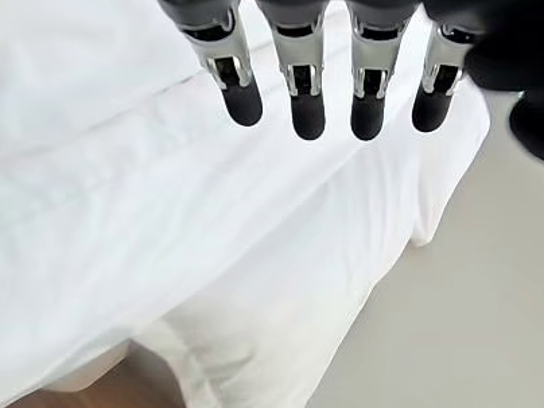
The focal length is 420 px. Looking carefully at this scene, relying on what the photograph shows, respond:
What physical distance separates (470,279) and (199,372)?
552 millimetres

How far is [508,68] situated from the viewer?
5.9 centimetres

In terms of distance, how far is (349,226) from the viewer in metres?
0.619

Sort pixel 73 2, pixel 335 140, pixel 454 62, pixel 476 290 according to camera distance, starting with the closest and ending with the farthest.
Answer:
pixel 454 62, pixel 73 2, pixel 335 140, pixel 476 290

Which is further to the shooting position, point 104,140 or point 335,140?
point 335,140

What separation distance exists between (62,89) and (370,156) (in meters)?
0.447

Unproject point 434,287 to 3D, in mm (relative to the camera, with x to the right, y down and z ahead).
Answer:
(320, 166, 795)

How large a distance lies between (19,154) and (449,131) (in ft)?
2.330

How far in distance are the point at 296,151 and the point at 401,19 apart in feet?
1.242

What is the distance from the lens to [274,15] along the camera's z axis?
0.389 ft

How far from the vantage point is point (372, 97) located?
0.175 meters

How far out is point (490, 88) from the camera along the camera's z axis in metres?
0.065

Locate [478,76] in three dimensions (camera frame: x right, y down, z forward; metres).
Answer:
(0.034, -0.021, 0.065)

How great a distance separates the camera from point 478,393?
2.311 feet

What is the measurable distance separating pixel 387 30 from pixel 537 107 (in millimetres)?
75

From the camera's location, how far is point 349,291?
2.054 feet

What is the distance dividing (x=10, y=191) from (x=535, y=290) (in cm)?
85.7

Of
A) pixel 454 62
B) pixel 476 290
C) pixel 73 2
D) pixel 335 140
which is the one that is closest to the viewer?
pixel 454 62

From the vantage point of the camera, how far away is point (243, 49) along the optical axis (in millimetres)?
148

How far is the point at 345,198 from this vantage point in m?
0.610

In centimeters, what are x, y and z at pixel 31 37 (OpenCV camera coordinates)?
(-13.5, -9.5, 26.6)

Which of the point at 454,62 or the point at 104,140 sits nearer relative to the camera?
the point at 454,62

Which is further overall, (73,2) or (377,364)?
(377,364)
